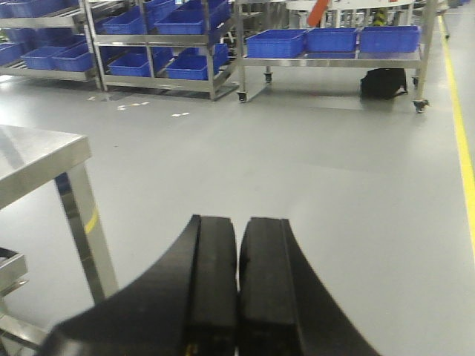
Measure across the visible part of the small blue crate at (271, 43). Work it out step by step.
True size ~ 47.6 cm
Edges: (247, 43), (303, 43)
Size in the image = 303 - 247 = 56 px
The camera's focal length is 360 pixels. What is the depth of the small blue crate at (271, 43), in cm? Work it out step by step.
Distance from the camera = focal length * true size / size in the image = 360 * 47.6 / 56 = 306.0 cm
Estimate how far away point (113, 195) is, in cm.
192.8
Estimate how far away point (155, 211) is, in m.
1.764
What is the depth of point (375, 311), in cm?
116.7
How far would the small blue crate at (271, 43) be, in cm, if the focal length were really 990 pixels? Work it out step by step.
Distance from the camera = focal length * true size / size in the image = 990 * 47.6 / 56 = 841.5 cm
